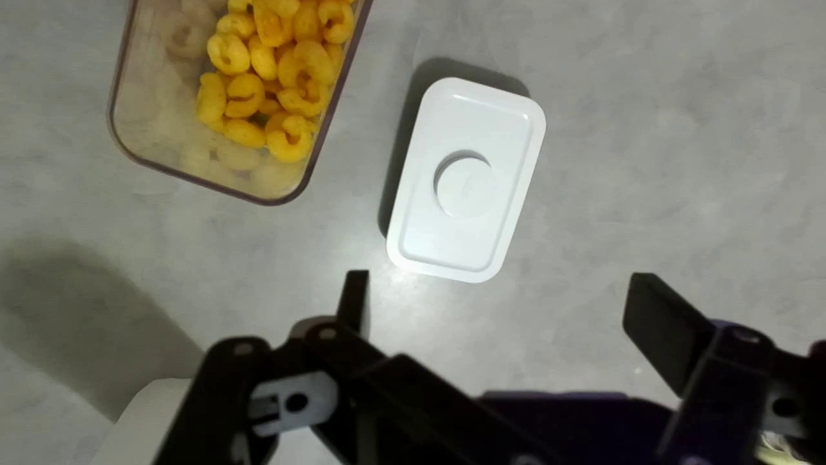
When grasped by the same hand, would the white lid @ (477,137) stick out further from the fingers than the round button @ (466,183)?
yes
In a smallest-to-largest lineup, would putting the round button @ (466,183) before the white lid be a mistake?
no
